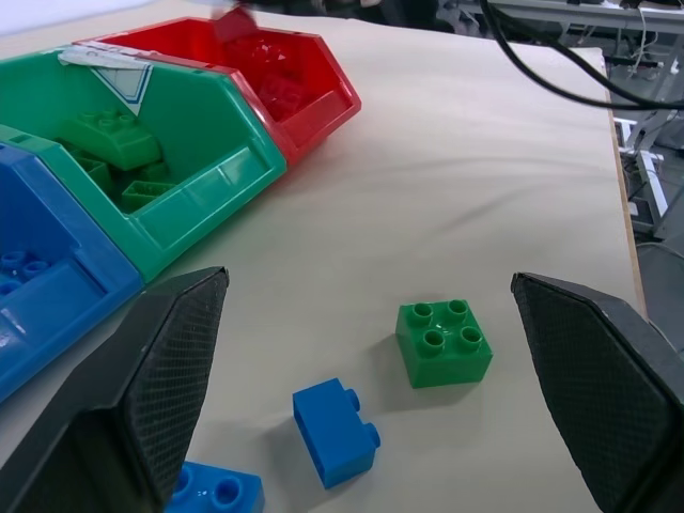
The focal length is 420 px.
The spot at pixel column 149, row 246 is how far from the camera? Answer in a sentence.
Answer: The spot at pixel column 149, row 246 lies at roughly 0.196 meters from the camera.
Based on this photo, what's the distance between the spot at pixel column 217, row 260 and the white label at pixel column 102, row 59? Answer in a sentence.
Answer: The distance of the spot at pixel column 217, row 260 from the white label at pixel column 102, row 59 is about 0.175 meters.
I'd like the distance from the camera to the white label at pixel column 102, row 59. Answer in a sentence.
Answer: The distance between the camera and the white label at pixel column 102, row 59 comes out to 0.284 meters.
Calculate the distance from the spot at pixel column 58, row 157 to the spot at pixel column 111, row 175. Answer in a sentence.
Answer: The spot at pixel column 111, row 175 lies at a distance from the spot at pixel column 58, row 157 of about 0.103 meters.
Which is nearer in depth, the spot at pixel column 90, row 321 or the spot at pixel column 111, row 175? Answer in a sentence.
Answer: Comparing the spot at pixel column 90, row 321 with the spot at pixel column 111, row 175, the nearer to the camera is the spot at pixel column 90, row 321.
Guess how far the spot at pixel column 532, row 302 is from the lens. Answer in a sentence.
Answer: Measured from the camera, the spot at pixel column 532, row 302 is 0.095 meters away.
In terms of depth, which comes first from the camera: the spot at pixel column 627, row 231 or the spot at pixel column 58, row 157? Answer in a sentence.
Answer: In the comparison between the spot at pixel column 627, row 231 and the spot at pixel column 58, row 157, the closer to the camera is the spot at pixel column 58, row 157.
